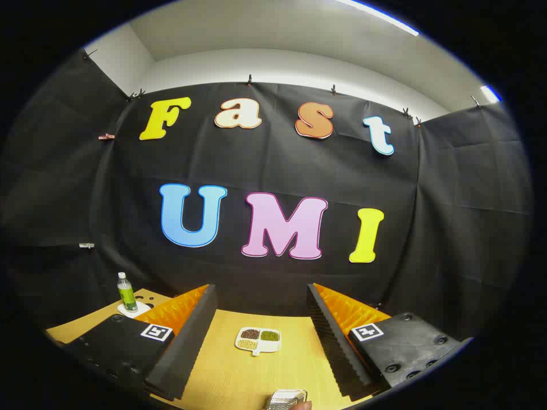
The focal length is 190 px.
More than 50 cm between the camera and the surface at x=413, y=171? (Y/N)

Y

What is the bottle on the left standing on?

The bottle is standing on a white round item on the table.

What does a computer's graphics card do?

It processes and produces the images that are shown on the screen.

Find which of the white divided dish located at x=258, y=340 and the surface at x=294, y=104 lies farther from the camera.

the surface at x=294, y=104

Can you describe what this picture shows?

A fisheye view from a gripper shows a wooden table with a bottle and a divided dish, in front of a black cloth with large colorful letters spelling "Fast UMI".

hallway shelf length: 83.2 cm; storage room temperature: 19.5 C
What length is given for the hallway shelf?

83.2 cm

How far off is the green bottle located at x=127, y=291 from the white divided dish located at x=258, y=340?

55.2 cm

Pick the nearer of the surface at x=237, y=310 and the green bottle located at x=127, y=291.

the green bottle located at x=127, y=291

